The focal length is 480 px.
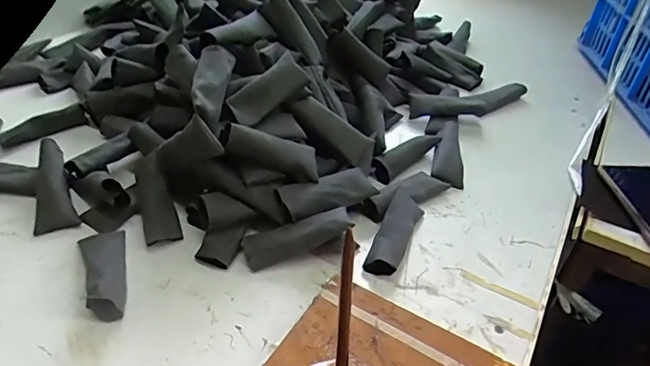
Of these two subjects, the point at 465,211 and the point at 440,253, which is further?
the point at 465,211

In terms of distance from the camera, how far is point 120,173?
0.576 m

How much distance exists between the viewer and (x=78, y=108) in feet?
2.065

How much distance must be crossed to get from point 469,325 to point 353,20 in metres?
0.475

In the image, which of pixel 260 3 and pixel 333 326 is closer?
pixel 333 326

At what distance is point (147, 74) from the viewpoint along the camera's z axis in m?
0.626

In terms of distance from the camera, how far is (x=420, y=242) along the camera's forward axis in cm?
51.1

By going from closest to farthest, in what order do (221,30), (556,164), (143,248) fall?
(143,248), (221,30), (556,164)

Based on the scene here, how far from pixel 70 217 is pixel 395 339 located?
1.148 feet

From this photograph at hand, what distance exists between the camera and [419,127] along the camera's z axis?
679 mm

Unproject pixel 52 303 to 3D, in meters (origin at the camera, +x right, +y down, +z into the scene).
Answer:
(-0.243, 0.107, 0.426)

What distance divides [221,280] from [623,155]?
0.520m

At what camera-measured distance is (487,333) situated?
427 millimetres

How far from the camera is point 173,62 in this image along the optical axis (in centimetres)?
56.2

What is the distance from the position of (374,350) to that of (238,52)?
351mm

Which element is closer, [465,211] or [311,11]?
[465,211]

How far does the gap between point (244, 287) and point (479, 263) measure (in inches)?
9.40

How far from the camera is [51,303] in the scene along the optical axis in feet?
1.395

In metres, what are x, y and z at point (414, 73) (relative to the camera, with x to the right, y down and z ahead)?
(0.135, -0.167, 0.723)

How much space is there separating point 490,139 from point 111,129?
0.521 m

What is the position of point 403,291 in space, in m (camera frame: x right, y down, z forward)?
(0.075, 0.104, 0.457)

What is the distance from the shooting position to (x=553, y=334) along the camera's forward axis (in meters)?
0.814

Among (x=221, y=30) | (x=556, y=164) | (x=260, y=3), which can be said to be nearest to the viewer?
(x=221, y=30)
